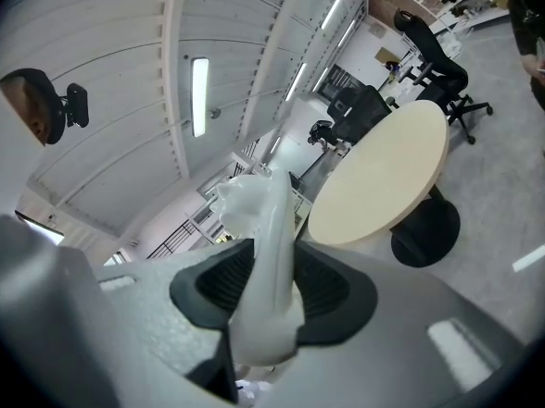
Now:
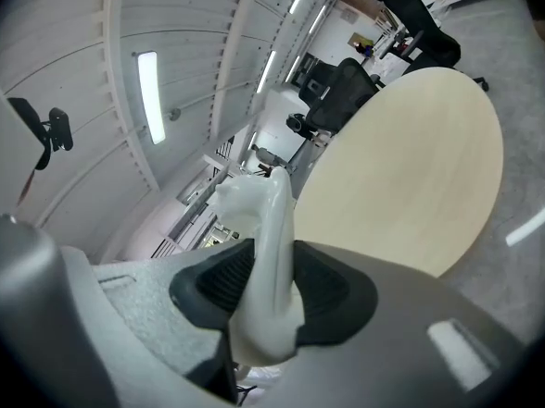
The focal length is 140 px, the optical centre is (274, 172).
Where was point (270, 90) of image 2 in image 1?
[297, 98]
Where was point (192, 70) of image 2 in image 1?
[232, 76]
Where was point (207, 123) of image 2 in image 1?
[238, 124]
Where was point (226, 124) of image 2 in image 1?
[255, 126]
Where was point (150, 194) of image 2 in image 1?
[180, 181]
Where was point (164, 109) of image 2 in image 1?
[207, 108]
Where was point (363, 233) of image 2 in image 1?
[362, 203]
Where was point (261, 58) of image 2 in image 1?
[292, 69]
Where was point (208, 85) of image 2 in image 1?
[243, 90]
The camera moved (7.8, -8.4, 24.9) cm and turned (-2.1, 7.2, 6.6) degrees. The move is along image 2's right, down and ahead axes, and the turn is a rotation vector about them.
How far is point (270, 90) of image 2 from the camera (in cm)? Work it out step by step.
Match in image 1: (297, 98)
Lens distortion: too large to triangulate
Estimated depth ≈ 446.7 cm
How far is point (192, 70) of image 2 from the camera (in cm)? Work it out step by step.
Match in image 1: (232, 76)
Lens distortion: too large to triangulate
Estimated depth ≈ 171.0 cm
